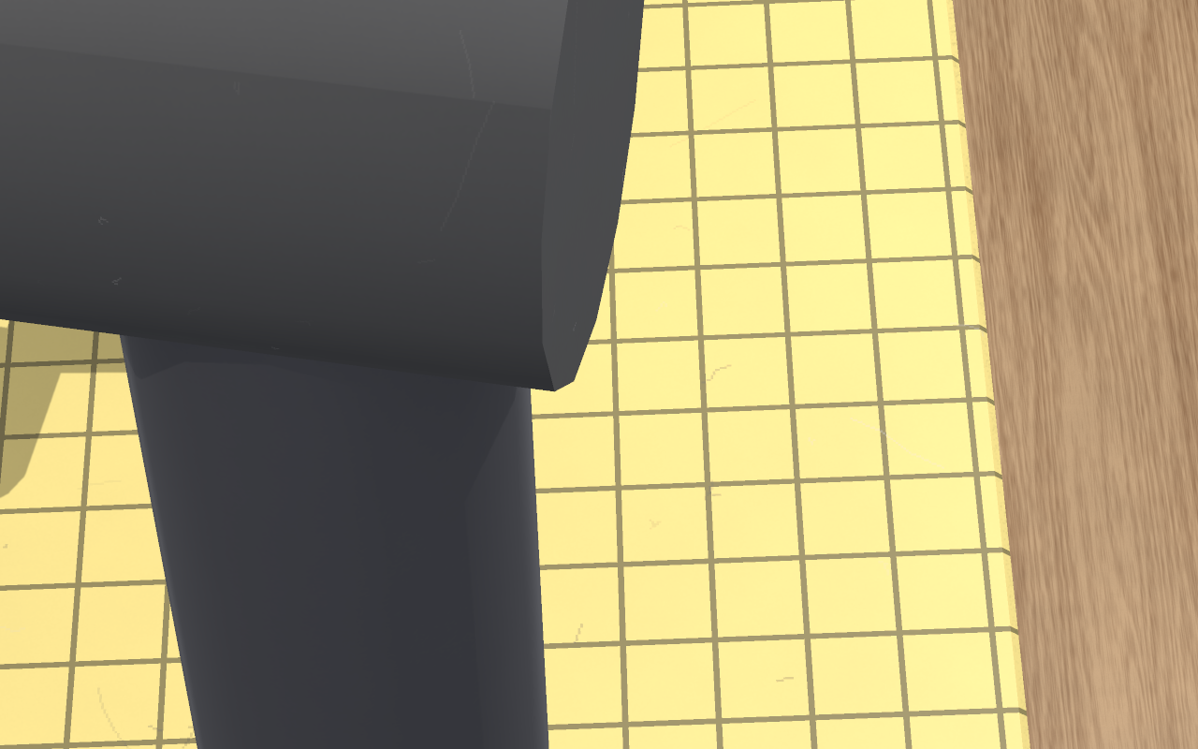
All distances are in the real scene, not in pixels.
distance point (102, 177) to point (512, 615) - 138 mm
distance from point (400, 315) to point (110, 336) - 453 mm
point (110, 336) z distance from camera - 915 mm
